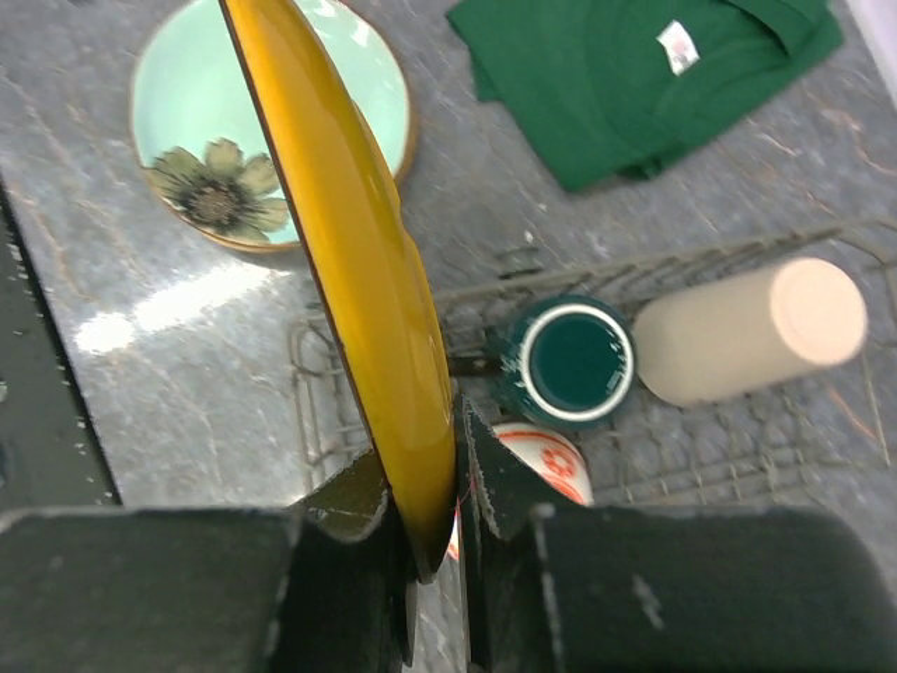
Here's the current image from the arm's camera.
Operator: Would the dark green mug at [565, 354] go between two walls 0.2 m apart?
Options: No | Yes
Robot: Yes
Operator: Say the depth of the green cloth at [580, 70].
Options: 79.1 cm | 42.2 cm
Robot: 42.2 cm
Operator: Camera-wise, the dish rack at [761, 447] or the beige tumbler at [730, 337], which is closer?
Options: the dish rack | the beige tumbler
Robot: the beige tumbler
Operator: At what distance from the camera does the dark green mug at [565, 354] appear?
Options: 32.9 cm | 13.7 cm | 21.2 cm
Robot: 32.9 cm
